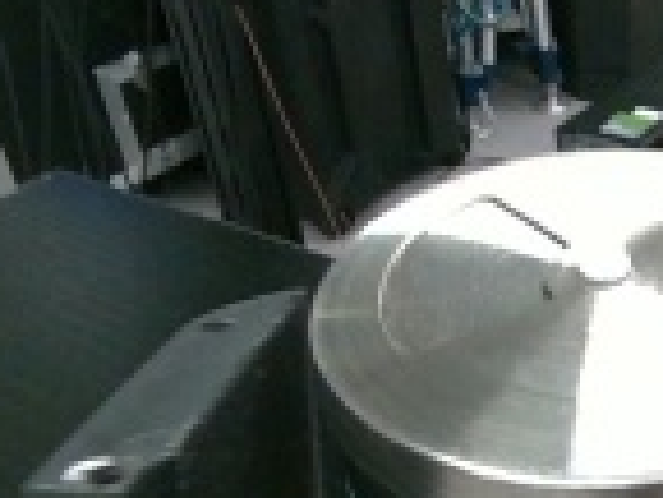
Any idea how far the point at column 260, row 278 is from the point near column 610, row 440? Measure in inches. 9.1 inches
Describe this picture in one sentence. A shiny, round metal object with a thin, bent dark rod on top sits next to a black surface, with dark panels and other items blurred in the background.
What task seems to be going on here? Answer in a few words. Unclear, perhaps handling a bent rod
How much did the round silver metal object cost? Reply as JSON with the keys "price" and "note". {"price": null, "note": "The photo doesn't show what it cost, so I can't tell."}
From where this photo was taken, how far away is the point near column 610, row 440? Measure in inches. 2.4 inches
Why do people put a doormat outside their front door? It lets people wipe their shoes so less dirt gets carried inside.
